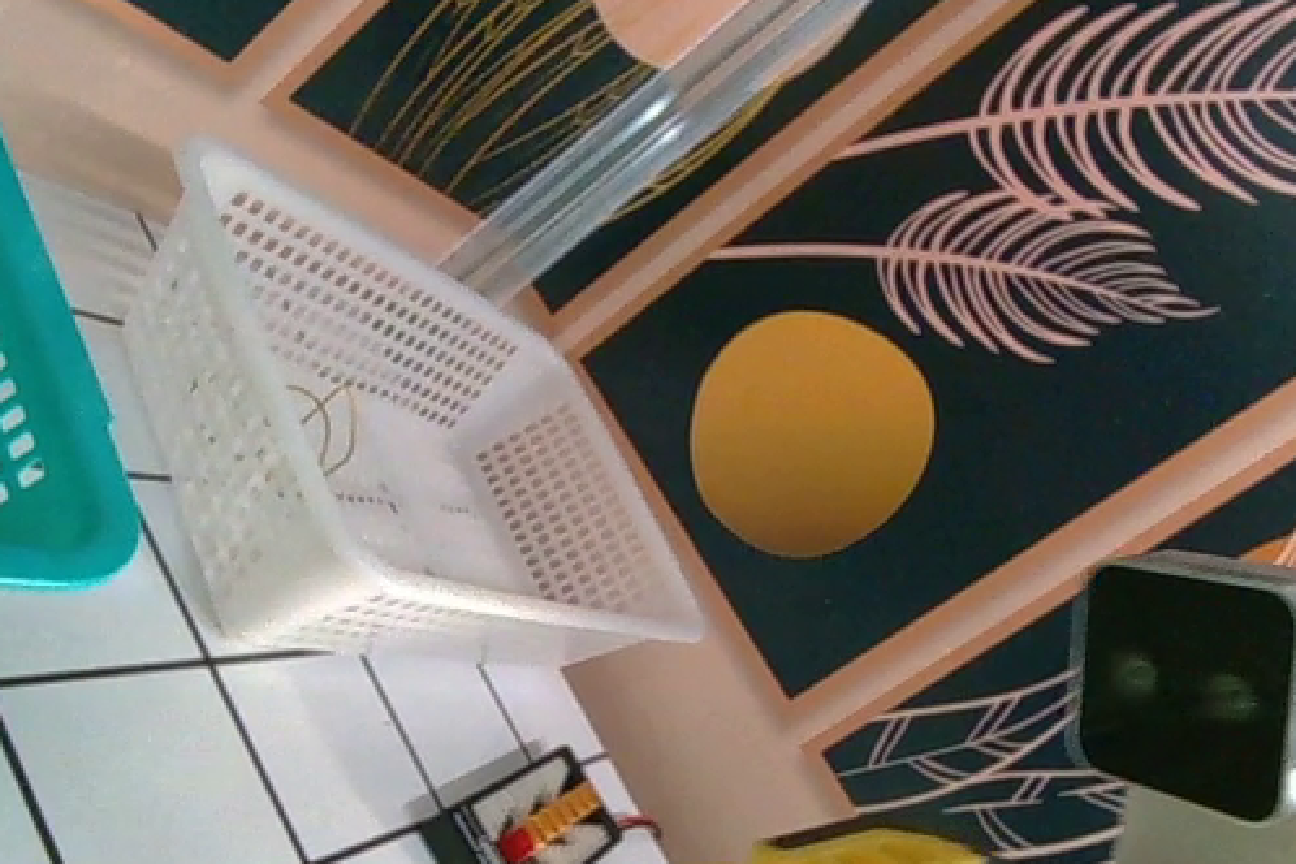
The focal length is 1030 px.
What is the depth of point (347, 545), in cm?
39.7
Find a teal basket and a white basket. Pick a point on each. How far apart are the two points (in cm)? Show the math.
Teal basket: pixel (6, 477), depth ≈ 31.0 cm
White basket: pixel (399, 472), depth ≈ 67.9 cm
Gap in the image plane ≈ 3.0 cm
Depth gap = 67.9 - 31.0 = 36.9 cm
Total distance = √(gap in the image plane² + depth gap²) = √(3.0² + 36.9²) = 37.0 cm
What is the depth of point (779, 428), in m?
0.749
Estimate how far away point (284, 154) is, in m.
0.623
